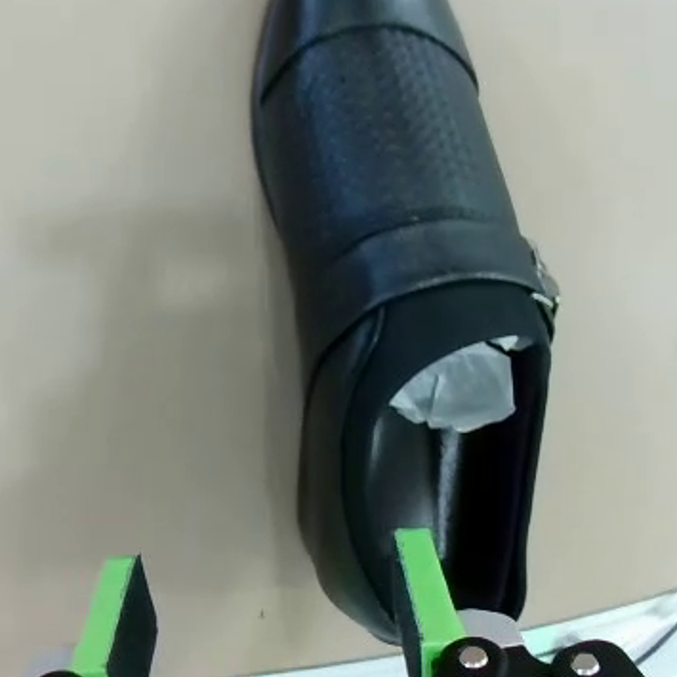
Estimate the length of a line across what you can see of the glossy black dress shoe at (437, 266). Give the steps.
Real size ~ 7.5 cm
Edge pixels: (294, 284), (534, 255)
Size in pixels = sqrt((534 - 294)**2 + (284 - 255)**2) = 242 px
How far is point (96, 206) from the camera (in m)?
0.237
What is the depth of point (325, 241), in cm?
20.4
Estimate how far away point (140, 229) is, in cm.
24.3
